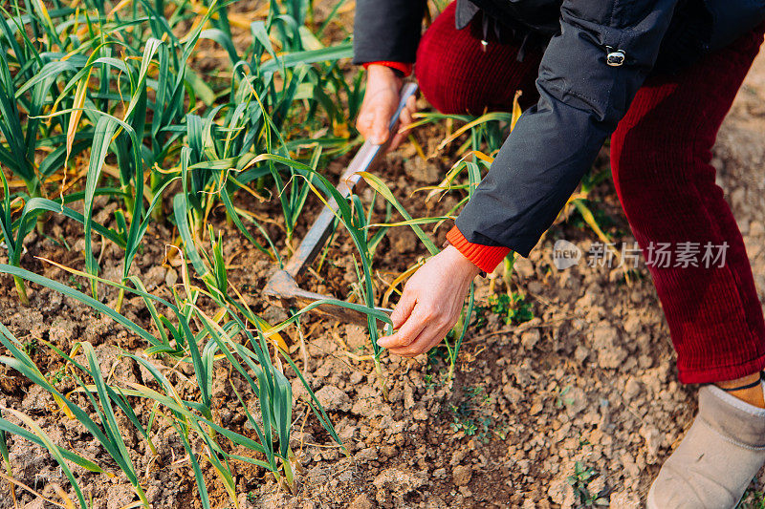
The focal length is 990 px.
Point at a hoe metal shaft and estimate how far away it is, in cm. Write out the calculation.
Location: (324, 226)
Edge pixels: (292, 305), (406, 83)
Span in pixels = √((406 - 292)² + (305 - 83)²) = 250 px
Real span ≈ 36.9 cm
Distance from the camera = focal length · real span / span in pixels = 990 · 36.9 / 250 = 146.1 cm
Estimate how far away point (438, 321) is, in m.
1.277
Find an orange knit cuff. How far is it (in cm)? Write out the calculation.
Location: (477, 251)
Edge pixels: (447, 236), (500, 261)
Span in pixels = √((500 - 447)² + (261 - 236)²) = 59 px
Real span ≈ 7.6 cm
Distance from the camera = focal length · real span / span in pixels = 990 · 7.6 / 59 = 127.5 cm
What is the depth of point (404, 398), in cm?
142.8
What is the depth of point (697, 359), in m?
1.425
